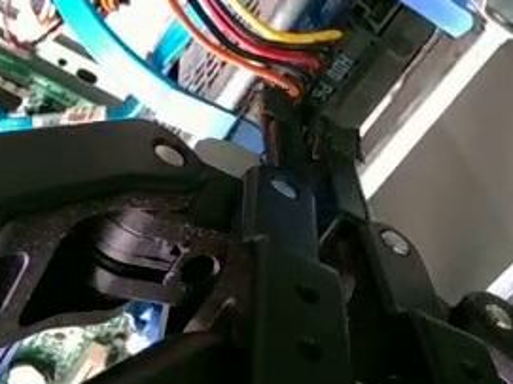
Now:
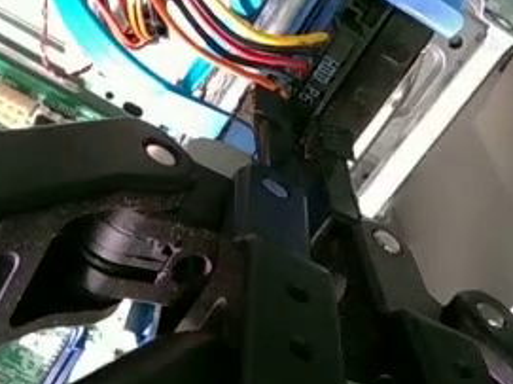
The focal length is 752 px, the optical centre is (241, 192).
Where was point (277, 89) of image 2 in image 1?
[287, 87]
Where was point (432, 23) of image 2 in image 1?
[443, 24]
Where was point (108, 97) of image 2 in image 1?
[61, 64]
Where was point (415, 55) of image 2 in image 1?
[418, 50]
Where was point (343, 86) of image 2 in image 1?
[347, 77]
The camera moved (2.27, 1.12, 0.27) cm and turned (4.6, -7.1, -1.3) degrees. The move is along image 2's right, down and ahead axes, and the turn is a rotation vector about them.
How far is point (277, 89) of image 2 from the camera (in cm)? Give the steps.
In image 1: (287, 87)
Lens distortion: small
Corrected for the turn = (287, 87) rotated by (-4.6, 7.1, 1.3) degrees = (383, 149)
Parallax in x = 383 − 277 = 106 px
Pixels from centre = 383 − 241 = 142 px
Depth = (focal length × move right − pixels from centre × move ahead) ÷ parallax = (752 × 2.27 − 142 × 0.27) ÷ 106 = (1707.04 − 38.34) ÷ 106 = 1668.7 ÷ 106 = 15.7 cm
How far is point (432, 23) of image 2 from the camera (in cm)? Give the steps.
In image 1: (443, 24)
Lens distortion: small
Corrected for the turn = (443, 24) rotated by (-4.6, 7.1, 1.3) degrees = (546, 87)
Parallax in x = 546 − 432 = 114 px
Pixels from centre = 546 − 241 = 305 px
Depth = (focal length × move right − pixels from centre × move ahead) ÷ parallax = (752 × 2.27 − 305 × 0.27) ÷ 114 = (1707.04 − 82.35) ÷ 114 = 1624.69 ÷ 114 = 14.3 cm
